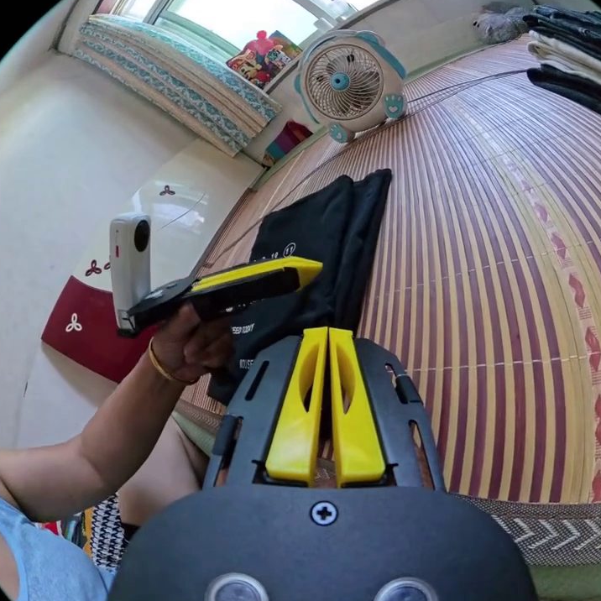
which farther the spot at pixel (391, 223) or the spot at pixel (120, 364) ... The spot at pixel (120, 364)
farther from camera (the spot at pixel (394, 245) vs the spot at pixel (122, 369)) ... The spot at pixel (122, 369)
the spot at pixel (190, 206) distance to camera ... 83 inches
camera range to the spot at pixel (514, 180) ... 9 inches
viewer distance to the spot at pixel (178, 451) ... 27 inches
the spot at pixel (122, 369)–the spot at pixel (391, 223) distance ... 76 inches
